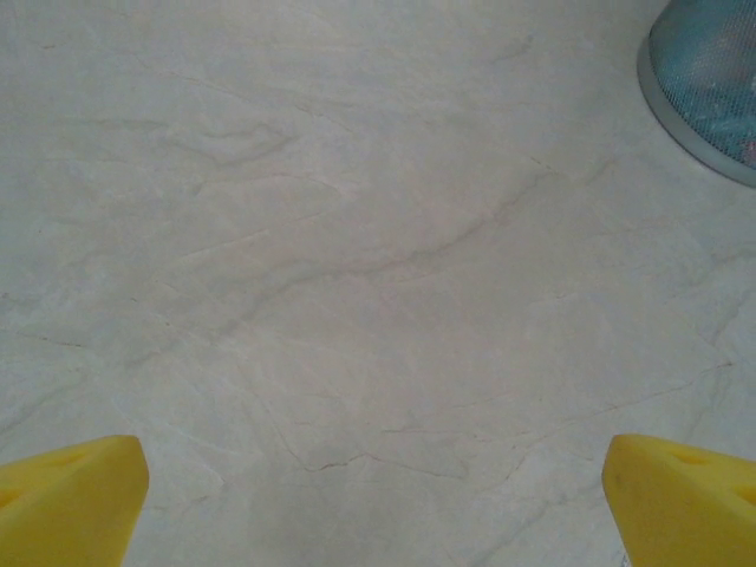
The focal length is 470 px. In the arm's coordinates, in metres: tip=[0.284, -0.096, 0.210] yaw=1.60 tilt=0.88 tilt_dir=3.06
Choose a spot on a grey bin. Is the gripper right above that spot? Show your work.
Grey bin: pixel (697, 56)
Where the gripper would land: (330, 481)
Error right in the picture ≈ 0.272 m
Error up in the picture ≈ 0.298 m
Picture right, in the arm's axes = (cos(yaw), sin(yaw)) = (cos(1.60), sin(1.60)) = (-0.029, 1.000)
Picture up, in the arm's axes = (-sin(yaw), cos(yaw)) = (-1.000, -0.029)
Move = error right · picture right + error up · picture up = 0.272 · (-0.029, 1.000) + 0.298 · (-1.000, -0.029) = (-0.306, 0.263) m
Target = tip + move = (0.284, -0.096) + (-0.306, 0.263) = (-0.022, 0.167) m
Length of the move = √((-0.306)² + 0.263²) = 0.403 m
Lined up (within 0.02 m)? 0.403 ≥ 0.02, so no
